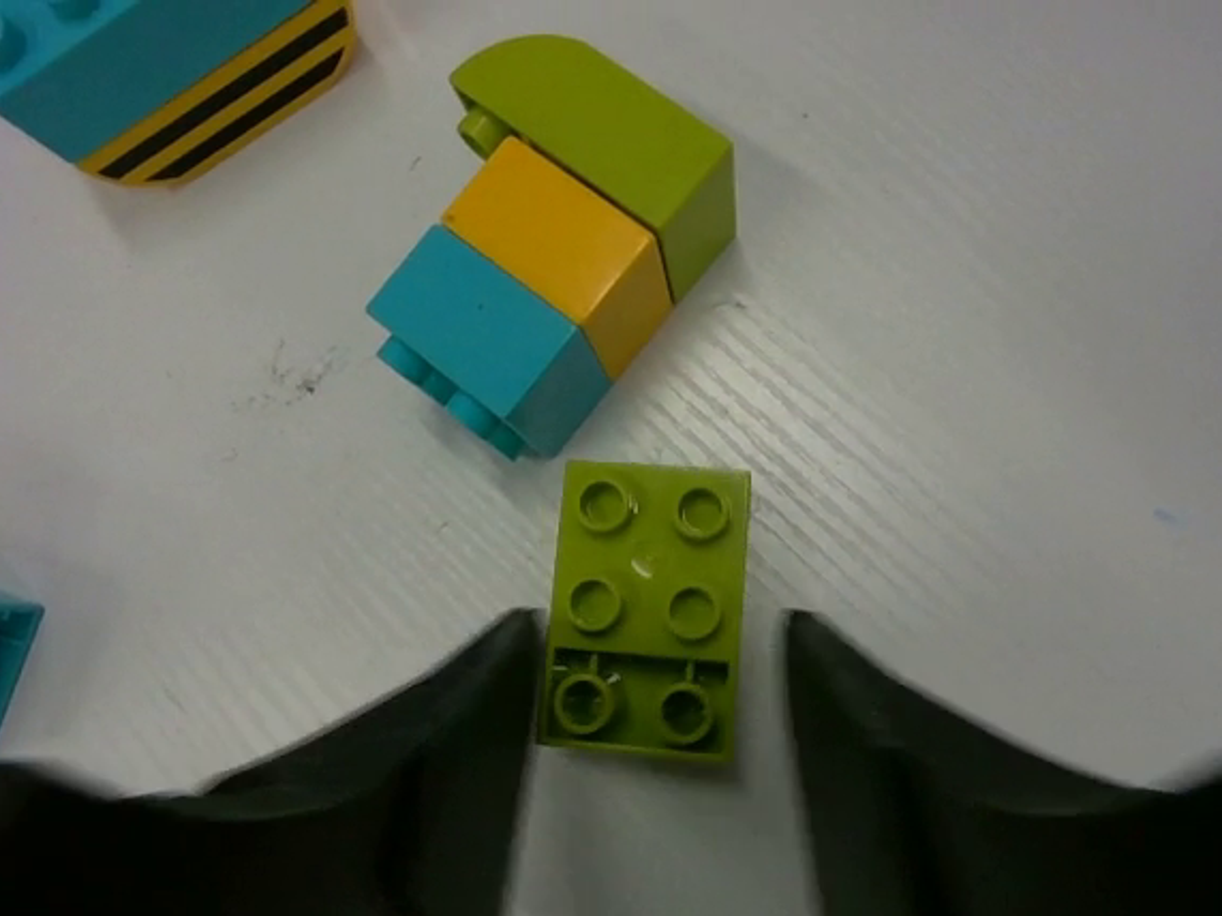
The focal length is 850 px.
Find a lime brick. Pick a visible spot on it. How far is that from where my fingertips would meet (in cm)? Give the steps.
Where the fingertips would meet: pixel (658, 628), depth ≈ 14.9 cm
Lime brick: pixel (647, 611), depth ≈ 13.5 cm
Ahead = object depth − fingertip depth = 13.5 − 14.9 = -1.4 cm
Right of the fingertips ≈ -0.2 cm
Down from the fingertips ≈ -0.5 cm
Straight-line distance = √(ahead² + right² + down²) = √((-1.4)² + (-0.2)² + (-0.5)²) = 1.5 cm
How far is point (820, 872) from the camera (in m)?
0.111
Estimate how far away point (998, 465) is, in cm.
15.2
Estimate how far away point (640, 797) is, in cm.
15.0
